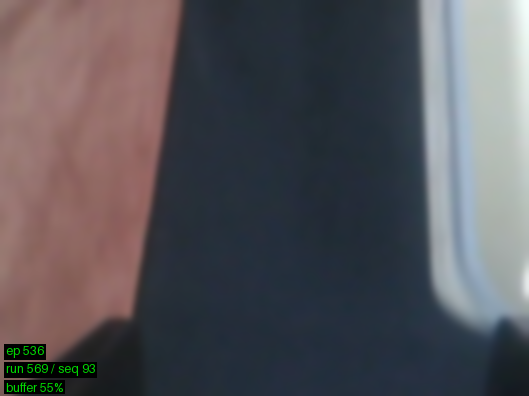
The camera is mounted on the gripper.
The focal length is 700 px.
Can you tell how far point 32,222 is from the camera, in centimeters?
48.9 cm
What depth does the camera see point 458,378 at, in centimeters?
43.6 cm
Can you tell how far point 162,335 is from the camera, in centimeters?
46.5 cm
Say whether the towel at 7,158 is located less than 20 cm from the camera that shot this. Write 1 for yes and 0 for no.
0
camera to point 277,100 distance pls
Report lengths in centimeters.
48.1 cm
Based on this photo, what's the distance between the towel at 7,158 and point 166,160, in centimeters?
11.1 cm
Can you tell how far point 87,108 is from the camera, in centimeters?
49.9 cm
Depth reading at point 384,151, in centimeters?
46.5 cm
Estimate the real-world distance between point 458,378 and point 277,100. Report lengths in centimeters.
21.8 cm
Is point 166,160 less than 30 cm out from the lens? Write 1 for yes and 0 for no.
0
